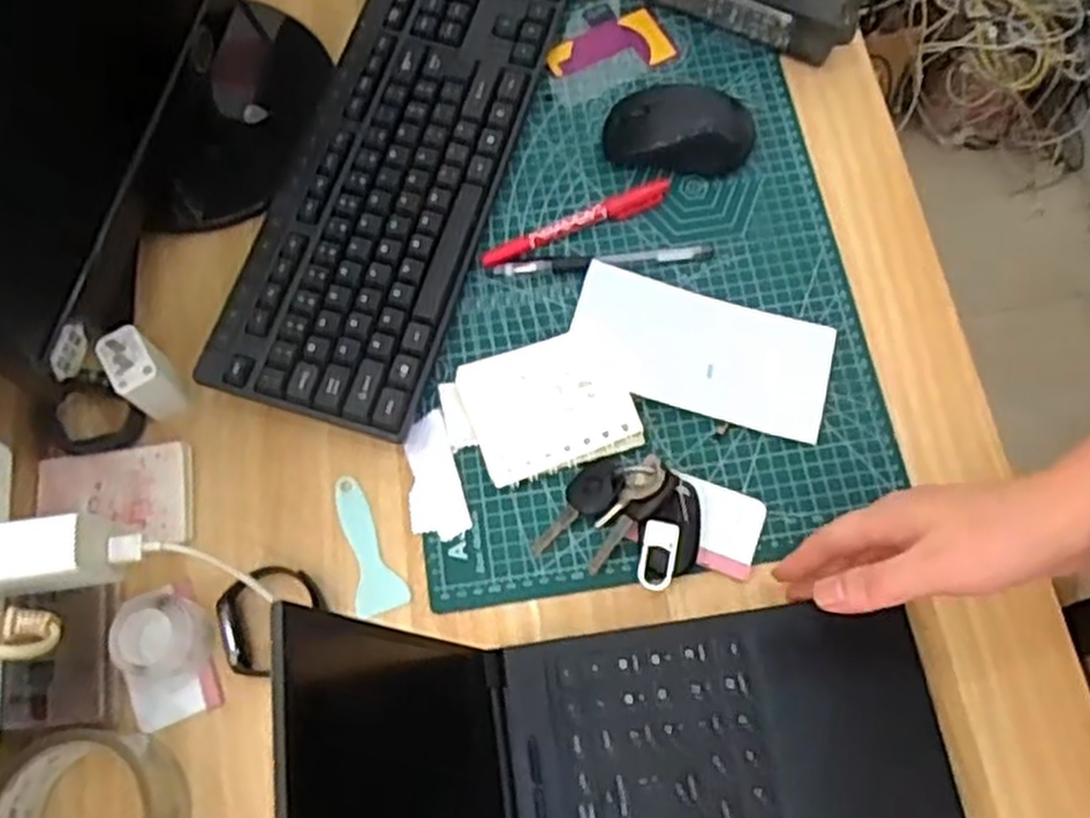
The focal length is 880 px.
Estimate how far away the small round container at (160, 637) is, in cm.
51.6
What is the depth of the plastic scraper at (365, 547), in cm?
54.6
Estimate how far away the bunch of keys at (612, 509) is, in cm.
52.8
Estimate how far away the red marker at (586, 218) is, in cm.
60.7
